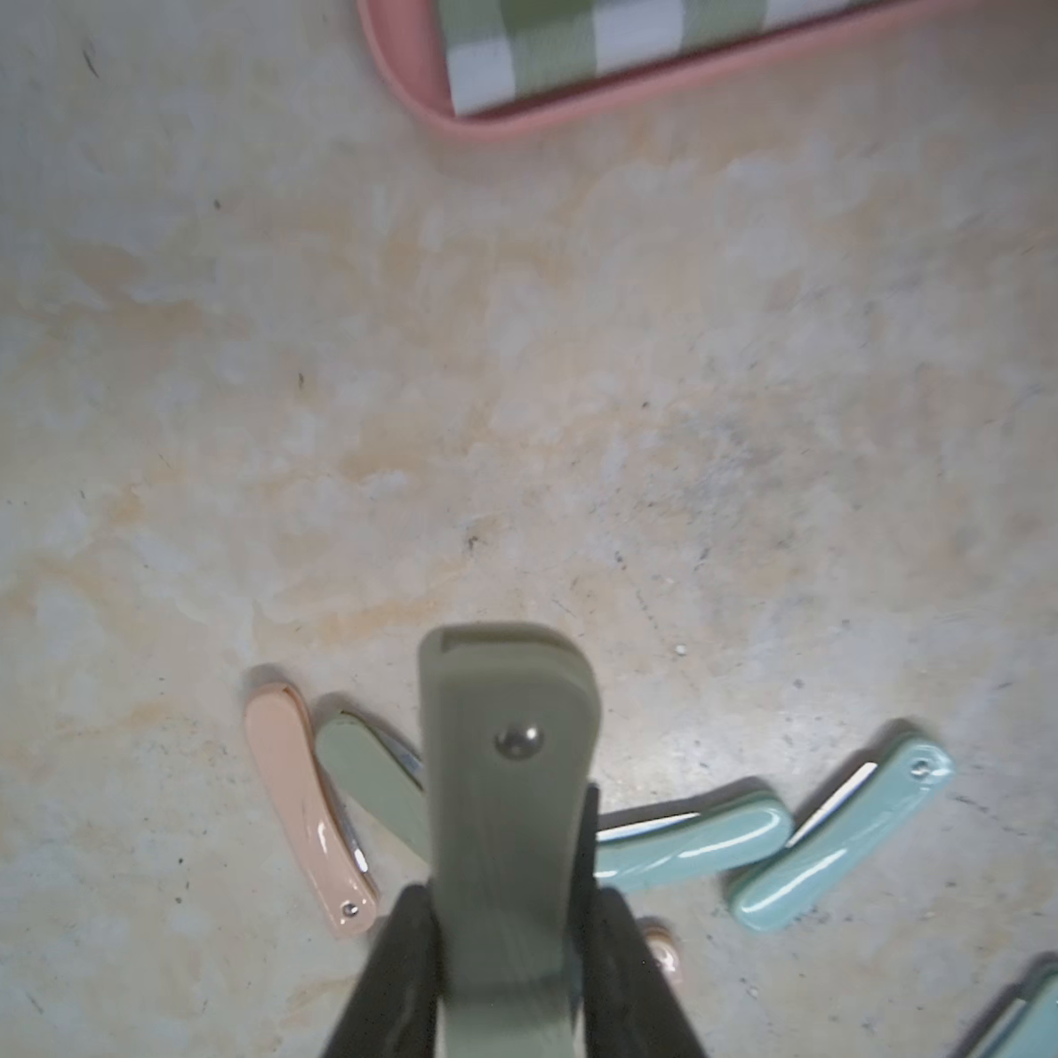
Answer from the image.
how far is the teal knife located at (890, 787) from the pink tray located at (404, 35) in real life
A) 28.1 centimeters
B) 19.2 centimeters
A

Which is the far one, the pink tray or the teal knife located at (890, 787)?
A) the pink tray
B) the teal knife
B

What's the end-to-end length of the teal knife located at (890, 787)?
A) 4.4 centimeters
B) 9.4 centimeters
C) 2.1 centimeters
B

